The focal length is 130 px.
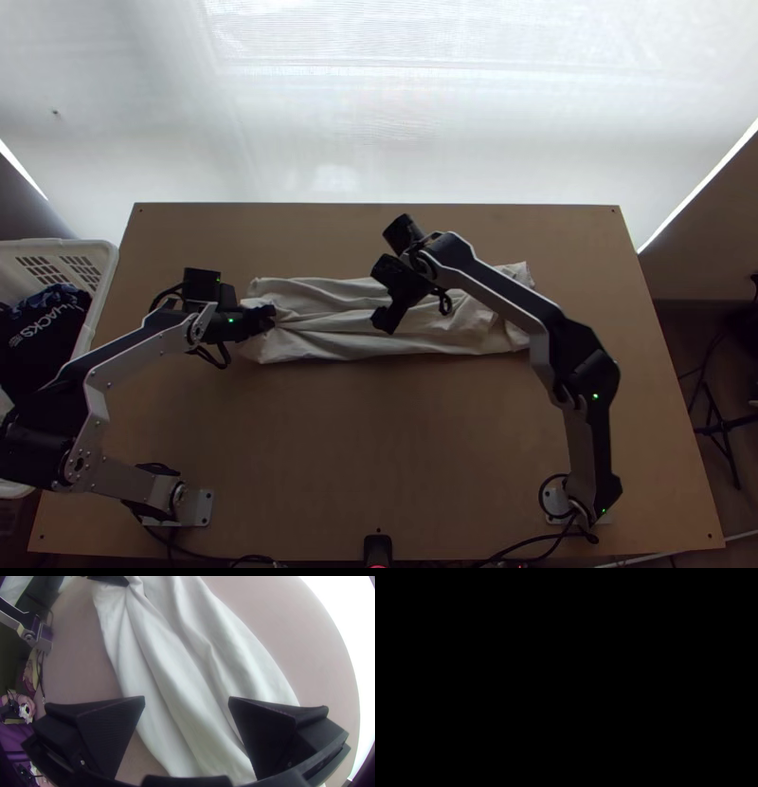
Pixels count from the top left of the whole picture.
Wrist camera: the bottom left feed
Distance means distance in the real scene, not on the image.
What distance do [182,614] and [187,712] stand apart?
4.55 inches

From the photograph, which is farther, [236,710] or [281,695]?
[281,695]

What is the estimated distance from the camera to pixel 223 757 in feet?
0.44

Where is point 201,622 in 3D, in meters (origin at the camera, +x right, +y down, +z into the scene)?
(0.016, -0.052, 0.156)

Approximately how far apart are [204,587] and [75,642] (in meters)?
0.29

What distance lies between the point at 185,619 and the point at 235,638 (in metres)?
0.06

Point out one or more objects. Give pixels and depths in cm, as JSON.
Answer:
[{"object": "shirt", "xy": [176, 677], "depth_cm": 14.4}]

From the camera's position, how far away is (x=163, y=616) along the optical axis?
0.553 ft

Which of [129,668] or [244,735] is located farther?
[129,668]

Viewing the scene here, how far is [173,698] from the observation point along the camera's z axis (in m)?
0.14

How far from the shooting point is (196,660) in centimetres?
15.1

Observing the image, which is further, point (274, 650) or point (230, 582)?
point (230, 582)

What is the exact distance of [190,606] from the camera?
0.16 m

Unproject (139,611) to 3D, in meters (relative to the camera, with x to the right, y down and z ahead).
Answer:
(-0.070, -0.079, 0.175)

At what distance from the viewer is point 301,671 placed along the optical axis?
0.467ft

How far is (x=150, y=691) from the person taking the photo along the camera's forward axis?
153 millimetres

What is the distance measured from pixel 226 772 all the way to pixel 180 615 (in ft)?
0.67

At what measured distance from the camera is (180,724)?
146mm
